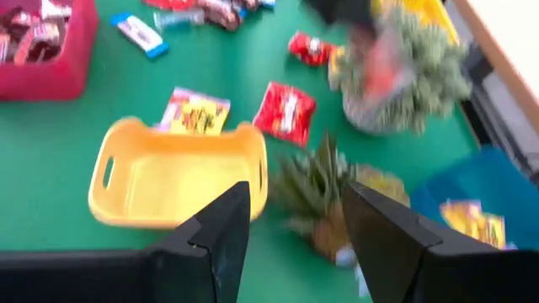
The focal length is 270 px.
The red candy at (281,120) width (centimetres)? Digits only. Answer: 7.0
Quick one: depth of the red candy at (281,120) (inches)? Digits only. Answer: 14.2
